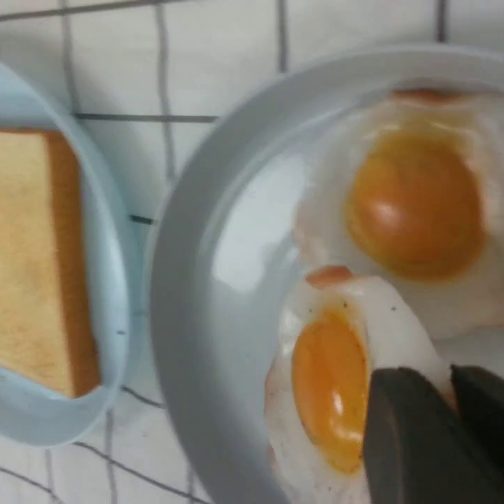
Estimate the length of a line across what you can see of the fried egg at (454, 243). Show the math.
True span ≈ 6.4 cm
Endpoints: (454, 94), (454, 335)
Span in pixels = 335 − 94 = 241 px
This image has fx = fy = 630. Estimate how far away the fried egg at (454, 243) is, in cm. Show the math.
Distance = focal length × true span ÷ span in pixels = 630 × 6.4 ÷ 241 = 16.7 cm
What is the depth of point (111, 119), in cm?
24.9
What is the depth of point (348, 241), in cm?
18.9
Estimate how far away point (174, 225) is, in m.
0.226
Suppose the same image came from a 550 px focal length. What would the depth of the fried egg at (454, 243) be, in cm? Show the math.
Distance = focal length × true span ÷ span in pixels = 550 × 6.4 ÷ 241 = 14.6 cm
